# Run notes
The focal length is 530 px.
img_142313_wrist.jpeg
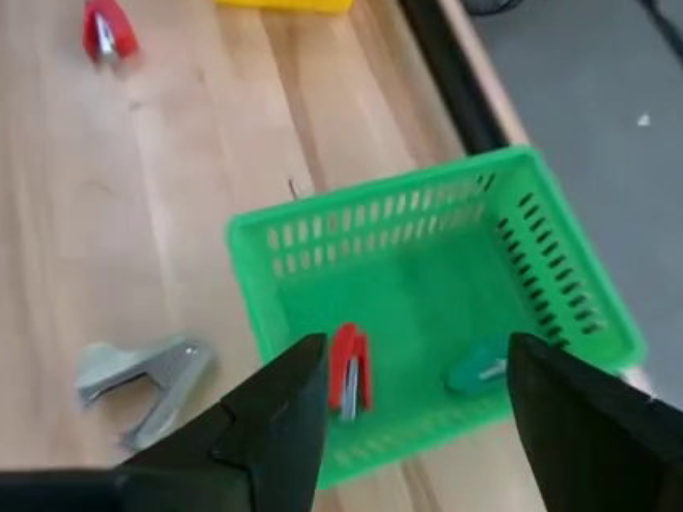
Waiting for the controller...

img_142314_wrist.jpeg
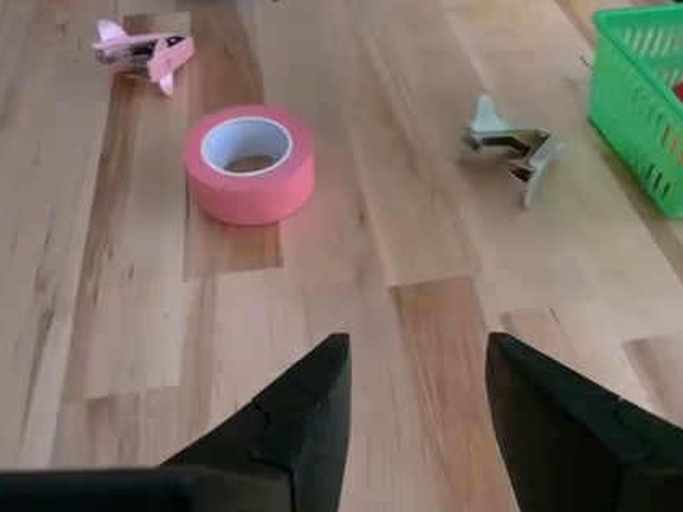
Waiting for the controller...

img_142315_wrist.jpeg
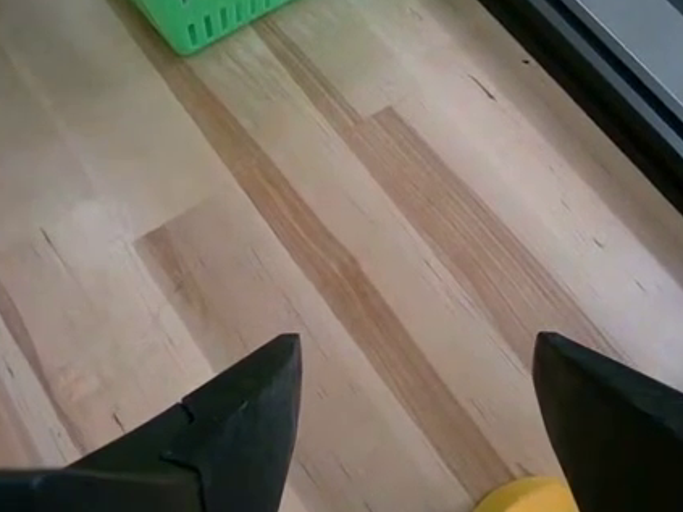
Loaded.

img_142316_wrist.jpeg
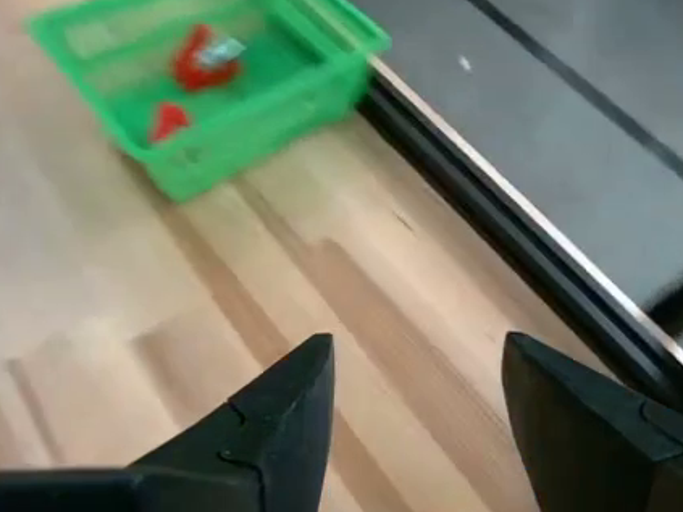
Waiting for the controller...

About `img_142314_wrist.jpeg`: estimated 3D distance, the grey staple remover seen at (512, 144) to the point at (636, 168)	2.6 inches
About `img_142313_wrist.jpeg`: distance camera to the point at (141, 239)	10.9 inches
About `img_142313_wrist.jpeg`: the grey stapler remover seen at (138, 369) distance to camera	9.1 inches
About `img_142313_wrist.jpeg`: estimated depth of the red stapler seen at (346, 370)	9.3 inches
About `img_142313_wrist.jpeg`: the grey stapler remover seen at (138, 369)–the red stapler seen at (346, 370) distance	3.6 inches
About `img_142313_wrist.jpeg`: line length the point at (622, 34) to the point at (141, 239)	70.2 inches
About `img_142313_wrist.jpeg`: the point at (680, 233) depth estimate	51.0 inches
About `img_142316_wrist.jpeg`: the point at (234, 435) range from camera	2.6 inches
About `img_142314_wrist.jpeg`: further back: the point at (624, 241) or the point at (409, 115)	the point at (409, 115)
